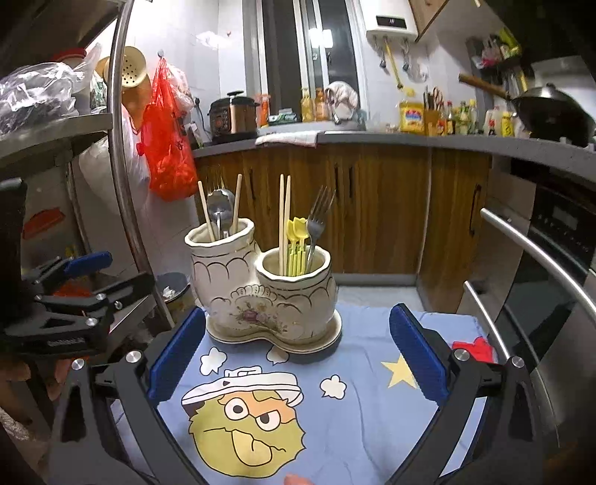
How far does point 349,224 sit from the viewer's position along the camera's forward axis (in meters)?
1.070

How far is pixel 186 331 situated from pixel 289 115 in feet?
5.406

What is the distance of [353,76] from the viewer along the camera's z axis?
52.22 inches

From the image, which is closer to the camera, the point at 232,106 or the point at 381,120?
the point at 232,106

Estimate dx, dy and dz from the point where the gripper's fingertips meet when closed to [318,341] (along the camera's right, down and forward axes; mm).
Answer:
(27, 80, 130)

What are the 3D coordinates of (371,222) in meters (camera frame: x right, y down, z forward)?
(0.359, -0.105, 1.042)

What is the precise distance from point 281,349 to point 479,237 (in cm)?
60.0

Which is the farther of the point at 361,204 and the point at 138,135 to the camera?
the point at 361,204

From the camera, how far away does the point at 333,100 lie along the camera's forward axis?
43.80 inches

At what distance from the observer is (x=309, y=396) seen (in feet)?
0.690

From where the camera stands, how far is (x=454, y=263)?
0.661 m

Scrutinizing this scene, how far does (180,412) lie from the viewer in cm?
18.3

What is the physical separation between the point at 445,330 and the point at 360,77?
5.648 ft

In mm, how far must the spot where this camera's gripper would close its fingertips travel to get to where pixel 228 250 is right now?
125

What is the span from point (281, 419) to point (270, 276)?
15.3cm

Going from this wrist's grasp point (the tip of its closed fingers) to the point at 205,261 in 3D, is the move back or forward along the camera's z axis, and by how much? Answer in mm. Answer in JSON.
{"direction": "forward", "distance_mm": 101}

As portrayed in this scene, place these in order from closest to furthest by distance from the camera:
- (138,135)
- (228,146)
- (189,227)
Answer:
(138,135), (228,146), (189,227)

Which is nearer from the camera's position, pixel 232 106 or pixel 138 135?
pixel 138 135

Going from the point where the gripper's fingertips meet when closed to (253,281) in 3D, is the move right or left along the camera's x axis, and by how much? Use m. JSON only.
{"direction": "left", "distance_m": 0.046}

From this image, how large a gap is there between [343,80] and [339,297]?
1509 mm

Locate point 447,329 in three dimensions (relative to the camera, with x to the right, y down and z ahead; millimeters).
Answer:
(218, 120, 260)

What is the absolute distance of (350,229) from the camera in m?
1.078

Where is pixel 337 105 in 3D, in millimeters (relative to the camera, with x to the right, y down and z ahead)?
(244, -809, 1136)

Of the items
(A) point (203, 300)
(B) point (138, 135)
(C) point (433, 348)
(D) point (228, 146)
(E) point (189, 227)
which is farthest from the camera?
(E) point (189, 227)

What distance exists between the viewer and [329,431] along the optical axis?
0.552ft

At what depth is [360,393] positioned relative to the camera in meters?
0.206

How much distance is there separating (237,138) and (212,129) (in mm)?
151
